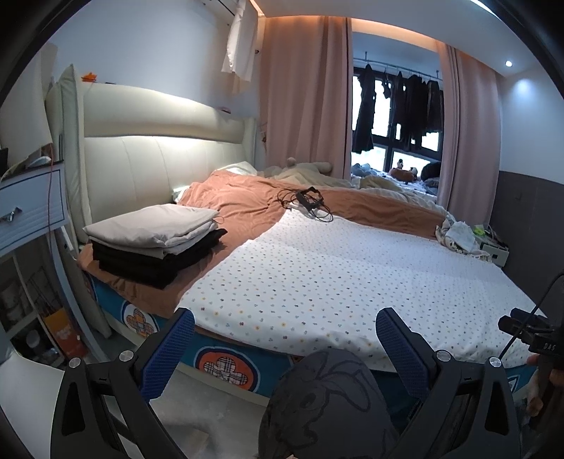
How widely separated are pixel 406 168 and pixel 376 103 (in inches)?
36.95

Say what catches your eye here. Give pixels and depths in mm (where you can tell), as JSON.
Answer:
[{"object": "orange blanket", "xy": [240, 197], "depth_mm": 985}, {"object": "rail", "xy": [401, 67]}, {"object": "headboard", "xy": [158, 155], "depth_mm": 828}]

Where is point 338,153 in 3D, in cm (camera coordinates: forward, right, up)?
(172.8, 49.1, 80.2)

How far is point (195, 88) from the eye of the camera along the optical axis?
1101 millimetres

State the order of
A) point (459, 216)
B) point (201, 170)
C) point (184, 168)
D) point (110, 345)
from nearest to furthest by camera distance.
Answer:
1. point (110, 345)
2. point (184, 168)
3. point (201, 170)
4. point (459, 216)

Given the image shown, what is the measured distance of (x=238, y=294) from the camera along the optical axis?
0.364 m

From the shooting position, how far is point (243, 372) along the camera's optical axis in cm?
42.2

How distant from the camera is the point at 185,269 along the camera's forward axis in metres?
0.486

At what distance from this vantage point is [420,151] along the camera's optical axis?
2.256 metres

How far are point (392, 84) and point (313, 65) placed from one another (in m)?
1.086

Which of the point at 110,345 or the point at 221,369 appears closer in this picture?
the point at 221,369

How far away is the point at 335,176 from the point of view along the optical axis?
182.7 cm

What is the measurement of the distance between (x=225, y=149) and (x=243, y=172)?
0.842ft

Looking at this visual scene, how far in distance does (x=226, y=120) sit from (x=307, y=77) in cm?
87.3

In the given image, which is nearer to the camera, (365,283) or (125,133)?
(365,283)

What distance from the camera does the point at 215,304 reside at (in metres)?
0.364

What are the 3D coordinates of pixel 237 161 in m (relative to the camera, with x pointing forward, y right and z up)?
(1.667, -0.374, 0.688)

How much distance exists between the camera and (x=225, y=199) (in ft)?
3.104
